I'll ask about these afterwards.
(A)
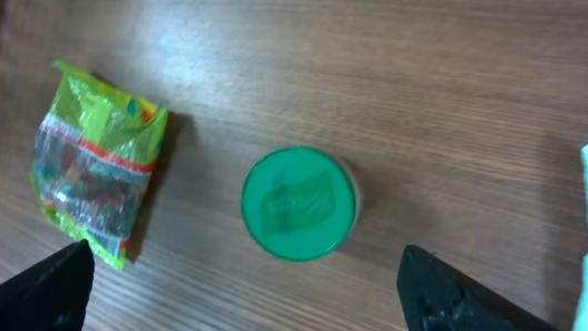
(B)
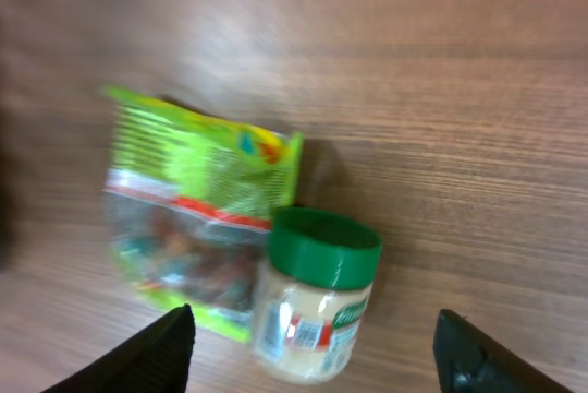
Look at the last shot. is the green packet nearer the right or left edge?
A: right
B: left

B: left

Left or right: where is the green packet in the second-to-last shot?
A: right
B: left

B: left

